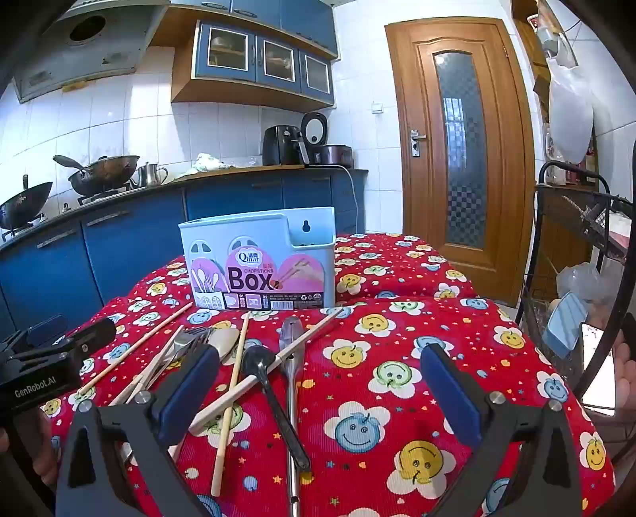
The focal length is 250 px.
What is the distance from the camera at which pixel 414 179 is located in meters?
1.37

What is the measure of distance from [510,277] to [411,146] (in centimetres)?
103.2

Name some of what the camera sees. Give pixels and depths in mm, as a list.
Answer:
- box [258,263]: 262 mm
- cloth [398,318]: 236 mm

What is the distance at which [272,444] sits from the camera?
0.12 metres

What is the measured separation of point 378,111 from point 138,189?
1.49m

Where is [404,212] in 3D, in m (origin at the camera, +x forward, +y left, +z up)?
(1.491, -0.559, 0.414)

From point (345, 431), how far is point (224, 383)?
3.94 inches

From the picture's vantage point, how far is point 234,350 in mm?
203

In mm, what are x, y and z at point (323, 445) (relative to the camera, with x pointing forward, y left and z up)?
(115, -3, -97)

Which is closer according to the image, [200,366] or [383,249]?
[200,366]

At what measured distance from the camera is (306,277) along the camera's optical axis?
0.27m

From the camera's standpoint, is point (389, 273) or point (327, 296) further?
point (389, 273)

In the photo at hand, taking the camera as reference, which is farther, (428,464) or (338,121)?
(338,121)

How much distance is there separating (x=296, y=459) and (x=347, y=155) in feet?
5.44

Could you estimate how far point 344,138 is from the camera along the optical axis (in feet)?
5.15

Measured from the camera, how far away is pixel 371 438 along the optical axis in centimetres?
11.7

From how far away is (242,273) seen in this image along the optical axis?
267mm

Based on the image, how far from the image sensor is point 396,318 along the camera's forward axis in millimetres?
236
